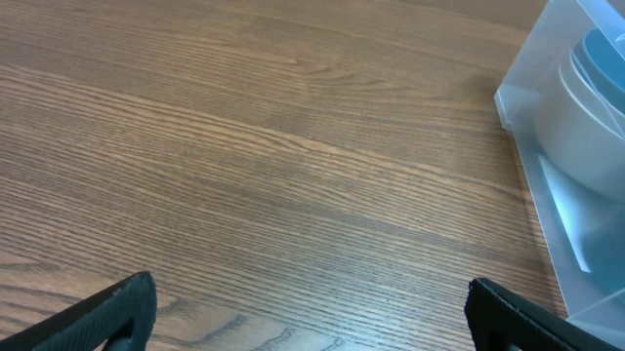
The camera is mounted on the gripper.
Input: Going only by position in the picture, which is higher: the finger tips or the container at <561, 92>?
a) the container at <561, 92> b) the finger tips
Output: a) the container at <561, 92>
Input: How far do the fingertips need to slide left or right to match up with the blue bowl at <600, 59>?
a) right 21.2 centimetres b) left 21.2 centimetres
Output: a) right 21.2 centimetres
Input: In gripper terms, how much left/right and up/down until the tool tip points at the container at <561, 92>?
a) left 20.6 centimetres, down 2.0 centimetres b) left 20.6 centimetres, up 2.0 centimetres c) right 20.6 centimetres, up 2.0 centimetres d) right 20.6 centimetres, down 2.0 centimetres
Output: c) right 20.6 centimetres, up 2.0 centimetres
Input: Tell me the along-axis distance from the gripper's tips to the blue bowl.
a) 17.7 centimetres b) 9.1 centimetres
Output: a) 17.7 centimetres
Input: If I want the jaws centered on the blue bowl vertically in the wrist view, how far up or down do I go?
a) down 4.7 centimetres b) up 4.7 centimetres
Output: b) up 4.7 centimetres
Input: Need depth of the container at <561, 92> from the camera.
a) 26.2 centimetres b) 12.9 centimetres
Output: a) 26.2 centimetres
